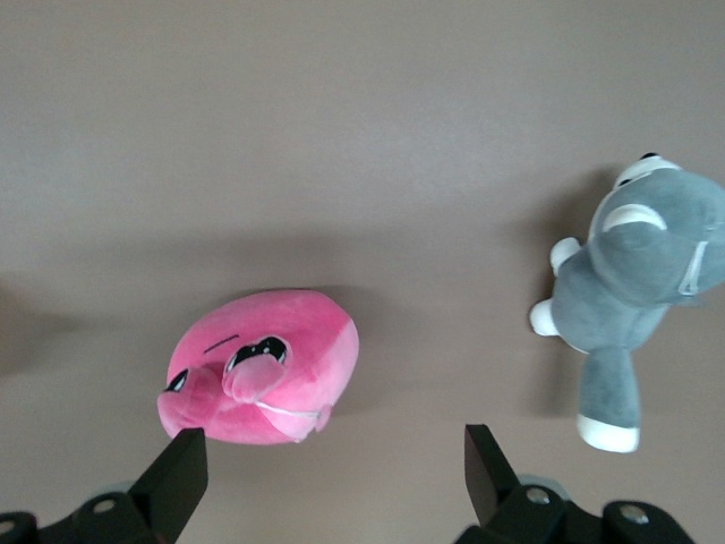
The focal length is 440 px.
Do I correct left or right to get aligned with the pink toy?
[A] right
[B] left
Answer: [B] left
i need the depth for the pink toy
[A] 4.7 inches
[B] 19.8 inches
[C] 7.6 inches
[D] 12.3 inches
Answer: [D] 12.3 inches
